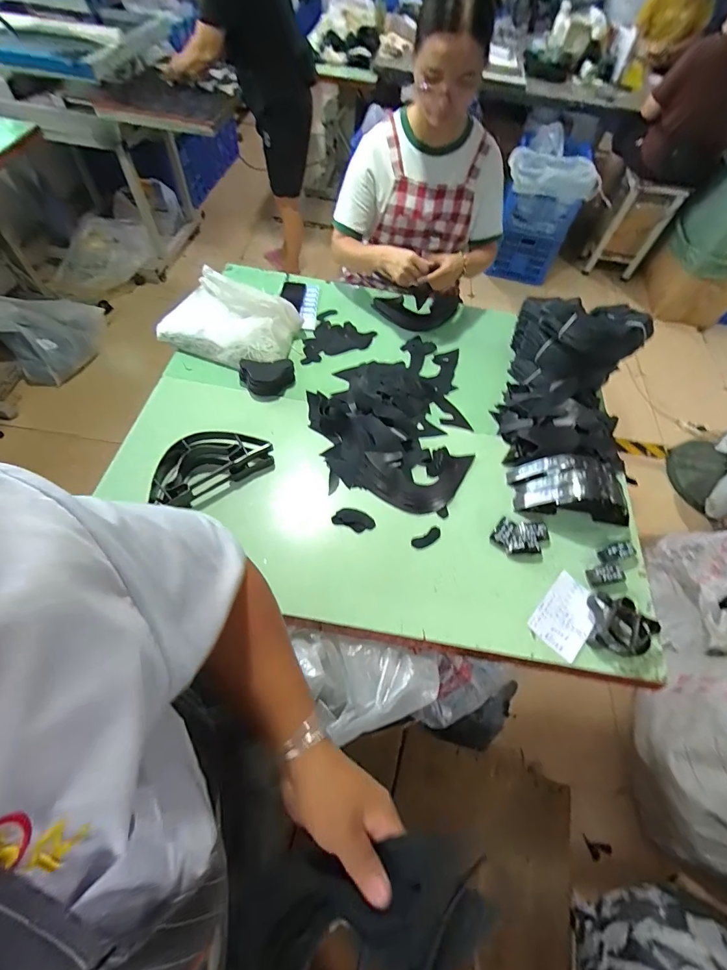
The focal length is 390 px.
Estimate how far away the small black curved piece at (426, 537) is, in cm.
84.5
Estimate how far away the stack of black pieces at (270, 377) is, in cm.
99.1
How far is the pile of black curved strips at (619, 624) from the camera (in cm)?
76.0
